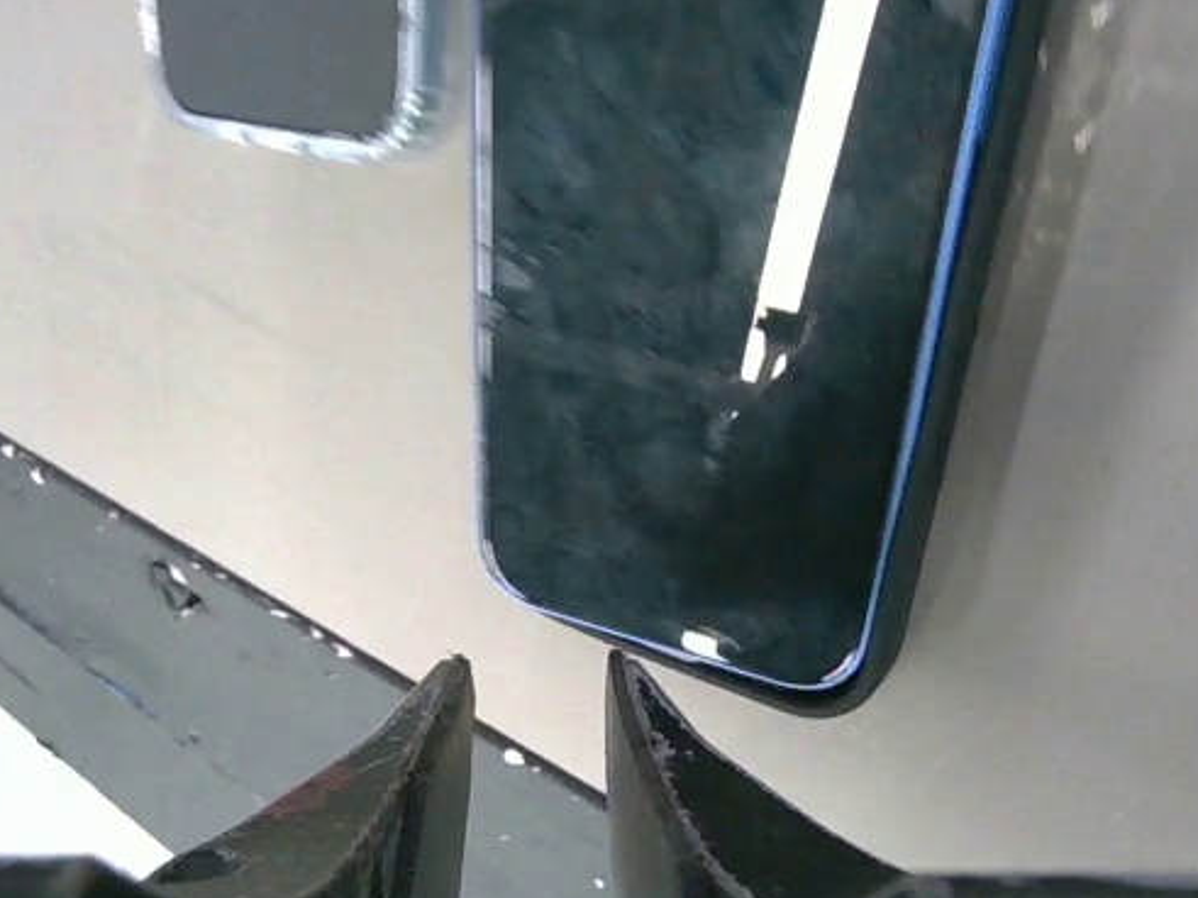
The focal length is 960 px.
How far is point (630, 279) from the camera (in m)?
0.143
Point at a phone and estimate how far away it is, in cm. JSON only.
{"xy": [728, 162], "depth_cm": 13.0}
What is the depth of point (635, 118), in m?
0.135
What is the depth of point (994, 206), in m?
0.123
